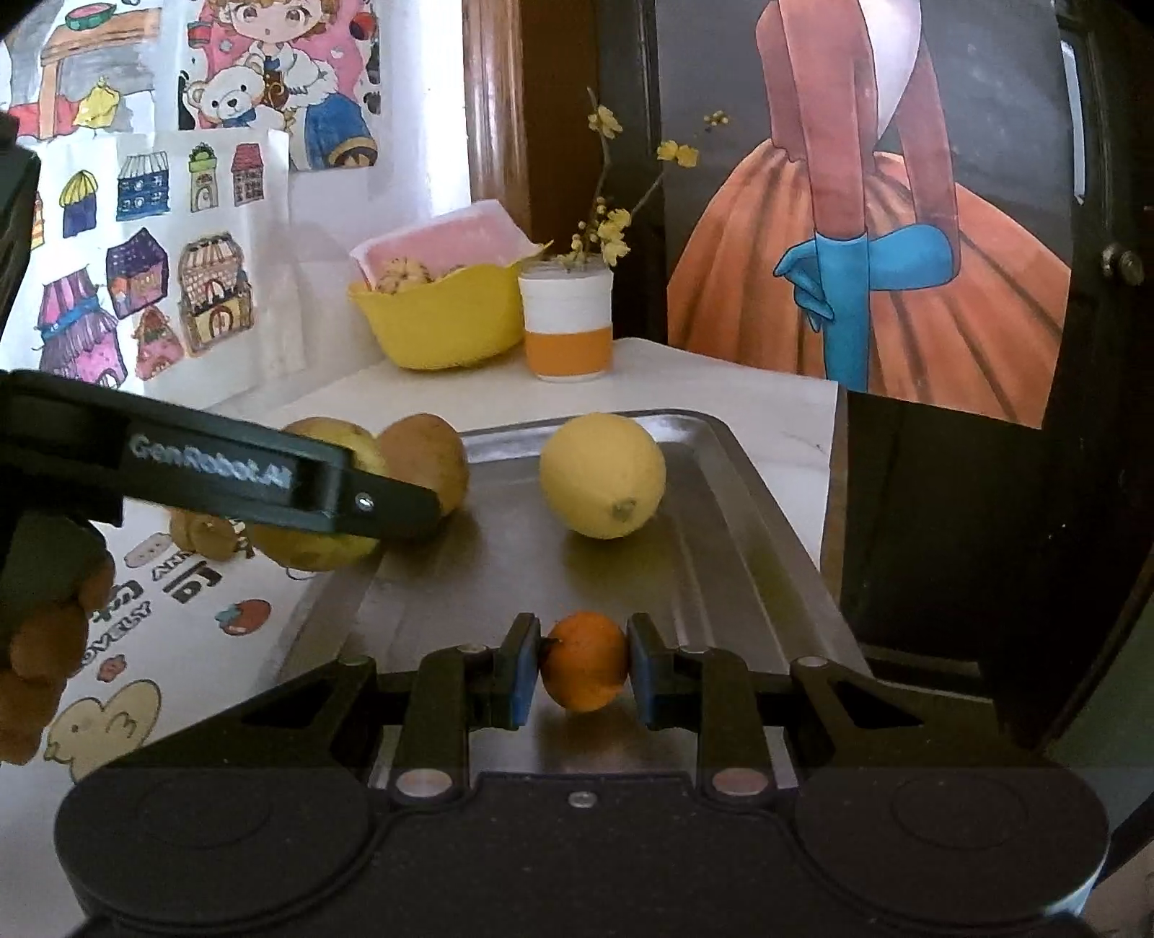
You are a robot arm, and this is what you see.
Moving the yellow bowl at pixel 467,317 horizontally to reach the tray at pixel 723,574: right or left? right
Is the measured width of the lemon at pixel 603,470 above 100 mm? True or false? False.
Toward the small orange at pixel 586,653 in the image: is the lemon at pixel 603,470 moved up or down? down
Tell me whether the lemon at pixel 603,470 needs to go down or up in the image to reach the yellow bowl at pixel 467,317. up
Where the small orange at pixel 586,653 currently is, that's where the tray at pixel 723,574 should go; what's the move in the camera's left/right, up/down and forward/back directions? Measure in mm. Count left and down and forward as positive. (57, 6, -89)
